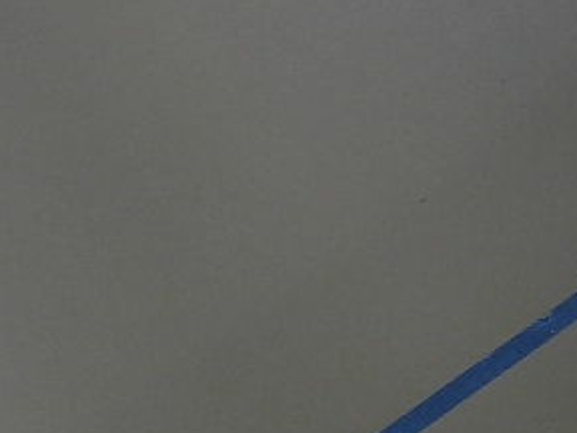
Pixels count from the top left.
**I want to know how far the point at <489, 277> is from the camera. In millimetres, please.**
around 419 millimeters

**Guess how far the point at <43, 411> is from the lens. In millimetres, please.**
around 432 millimeters

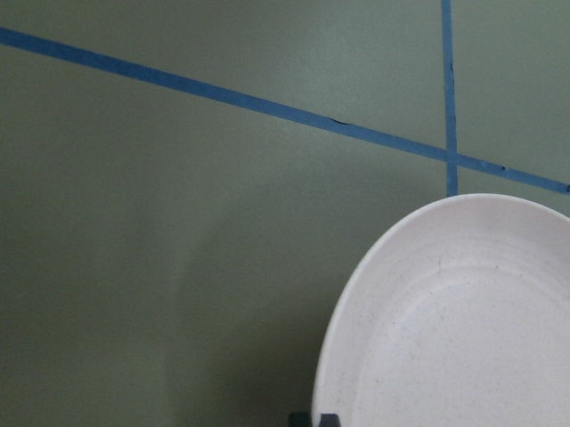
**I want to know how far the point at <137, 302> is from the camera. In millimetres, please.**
around 219 millimeters

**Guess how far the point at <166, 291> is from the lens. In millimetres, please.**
around 225 millimeters

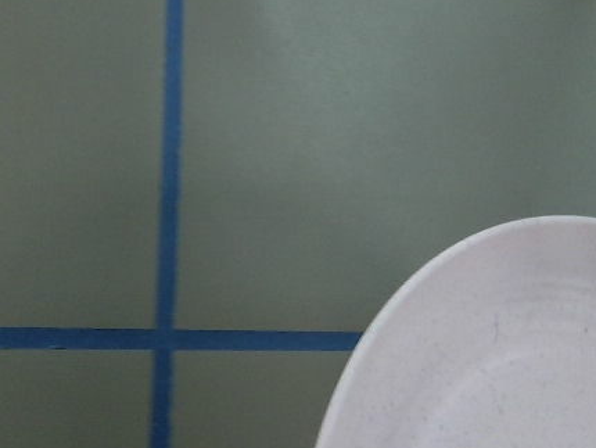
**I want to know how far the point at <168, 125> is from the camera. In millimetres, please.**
around 349 millimeters

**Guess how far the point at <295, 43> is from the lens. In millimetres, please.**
around 398 millimeters

